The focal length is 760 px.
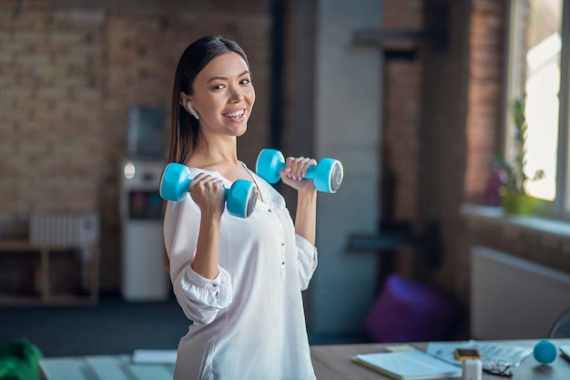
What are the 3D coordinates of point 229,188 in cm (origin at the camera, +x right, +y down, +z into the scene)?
(-13, 0, 173)

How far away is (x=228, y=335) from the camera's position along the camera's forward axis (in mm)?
1712

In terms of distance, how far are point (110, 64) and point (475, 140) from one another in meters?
3.77

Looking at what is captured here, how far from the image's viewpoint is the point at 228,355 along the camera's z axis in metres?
1.71

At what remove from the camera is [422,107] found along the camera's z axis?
19.5 ft

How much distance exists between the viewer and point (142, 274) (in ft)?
23.2

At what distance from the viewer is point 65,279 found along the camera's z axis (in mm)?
7352

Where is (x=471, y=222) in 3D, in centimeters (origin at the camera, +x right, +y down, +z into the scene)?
(124, 22, 509)

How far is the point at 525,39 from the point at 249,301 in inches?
150

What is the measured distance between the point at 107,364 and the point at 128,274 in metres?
3.69

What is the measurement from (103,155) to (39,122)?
0.66 metres

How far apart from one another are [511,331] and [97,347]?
9.50 ft

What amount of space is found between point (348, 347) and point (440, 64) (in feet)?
11.8

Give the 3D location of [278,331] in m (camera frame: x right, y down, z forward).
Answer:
(-0.02, 0.33, 1.77)

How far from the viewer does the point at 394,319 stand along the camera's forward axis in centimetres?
507

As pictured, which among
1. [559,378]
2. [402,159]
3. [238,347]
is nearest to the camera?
[238,347]

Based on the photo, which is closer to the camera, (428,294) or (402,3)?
(428,294)

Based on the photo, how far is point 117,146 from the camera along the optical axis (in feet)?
24.3

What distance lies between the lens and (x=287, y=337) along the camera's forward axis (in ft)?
5.92

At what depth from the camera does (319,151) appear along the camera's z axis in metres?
5.34

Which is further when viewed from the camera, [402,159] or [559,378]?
[402,159]

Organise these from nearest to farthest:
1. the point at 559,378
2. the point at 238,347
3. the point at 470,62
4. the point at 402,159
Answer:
the point at 238,347 → the point at 559,378 → the point at 470,62 → the point at 402,159

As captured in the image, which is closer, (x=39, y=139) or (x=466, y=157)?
(x=466, y=157)
